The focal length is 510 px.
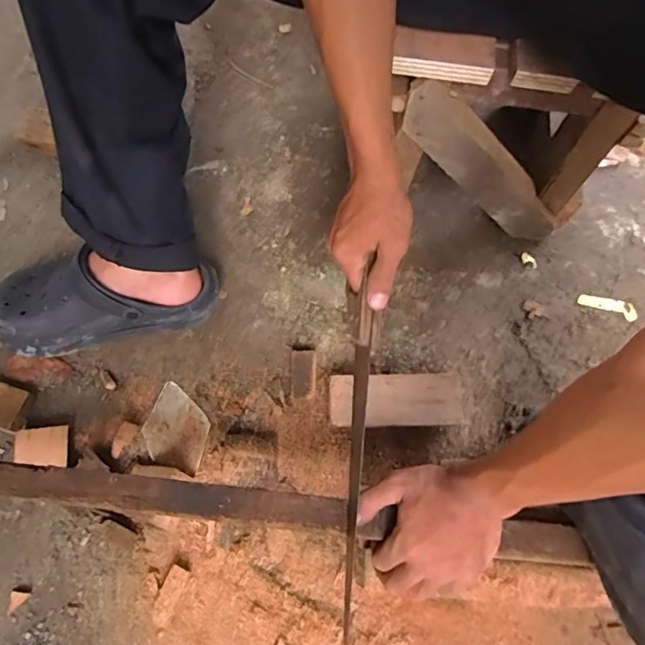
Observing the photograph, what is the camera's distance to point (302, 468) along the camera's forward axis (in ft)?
1.937

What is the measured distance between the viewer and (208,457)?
0.575m

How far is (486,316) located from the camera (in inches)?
26.67

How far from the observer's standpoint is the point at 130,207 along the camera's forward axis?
499mm

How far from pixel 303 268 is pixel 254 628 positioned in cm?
42.8

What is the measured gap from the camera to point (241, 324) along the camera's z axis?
2.135 feet

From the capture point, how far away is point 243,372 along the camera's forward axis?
0.636m

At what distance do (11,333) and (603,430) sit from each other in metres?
0.572

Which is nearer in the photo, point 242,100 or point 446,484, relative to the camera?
point 446,484

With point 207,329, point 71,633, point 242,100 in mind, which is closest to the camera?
point 71,633

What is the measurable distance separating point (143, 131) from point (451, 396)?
1.389 ft

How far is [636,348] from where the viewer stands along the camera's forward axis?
27.9cm

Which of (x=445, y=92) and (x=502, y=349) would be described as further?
(x=502, y=349)

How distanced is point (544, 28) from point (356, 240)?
0.681 ft

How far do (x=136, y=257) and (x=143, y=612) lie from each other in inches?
14.89

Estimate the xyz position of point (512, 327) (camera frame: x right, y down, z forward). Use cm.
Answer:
(24.0, 0.7, 67.4)

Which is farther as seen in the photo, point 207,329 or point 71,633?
point 207,329

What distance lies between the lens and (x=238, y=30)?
0.848m

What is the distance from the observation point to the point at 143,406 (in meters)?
0.594

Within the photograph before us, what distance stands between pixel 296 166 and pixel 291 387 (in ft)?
1.094

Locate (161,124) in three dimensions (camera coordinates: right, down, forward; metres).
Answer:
(-0.157, -0.191, 0.485)

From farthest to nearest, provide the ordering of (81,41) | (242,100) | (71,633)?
(242,100), (71,633), (81,41)

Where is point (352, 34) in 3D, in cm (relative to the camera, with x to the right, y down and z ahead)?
(2.1, -20.8, 37.8)
